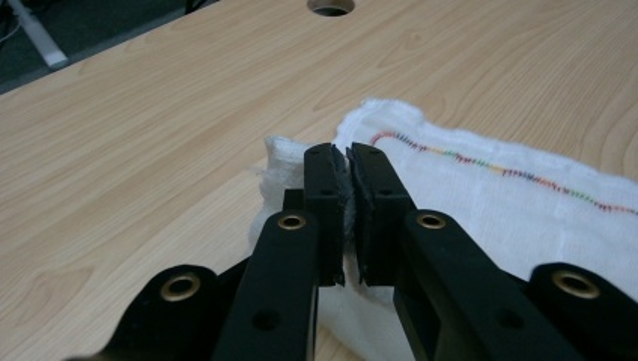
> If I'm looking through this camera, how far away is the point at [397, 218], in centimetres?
About 8.2 cm
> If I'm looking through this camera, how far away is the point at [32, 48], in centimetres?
About 125.4 cm
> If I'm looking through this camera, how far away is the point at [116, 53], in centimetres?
About 28.0 cm
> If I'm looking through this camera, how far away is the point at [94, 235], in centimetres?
About 18.3 cm
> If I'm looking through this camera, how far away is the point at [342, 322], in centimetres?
About 14.3 cm
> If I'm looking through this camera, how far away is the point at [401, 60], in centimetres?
About 28.2 cm
